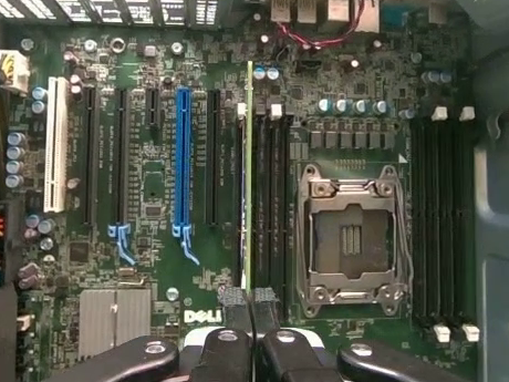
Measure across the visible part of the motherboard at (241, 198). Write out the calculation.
Real size ≈ 30.0 cm
Edge pixels: (26, 203), (466, 194)
Apparent size = sqrt((466 - 26)^2 + (203 - 194)^2) = 440 px
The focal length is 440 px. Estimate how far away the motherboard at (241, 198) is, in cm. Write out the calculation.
Distance from the camera = focal length * real size / apparent size = 440 * 30.0 / 440 = 30.0 cm
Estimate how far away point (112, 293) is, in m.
0.278
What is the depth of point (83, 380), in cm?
8.5
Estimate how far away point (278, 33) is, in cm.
30.5
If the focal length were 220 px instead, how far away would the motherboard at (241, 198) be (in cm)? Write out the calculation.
Distance from the camera = focal length * real size / apparent size = 220 * 30.0 / 440 = 15.0 cm
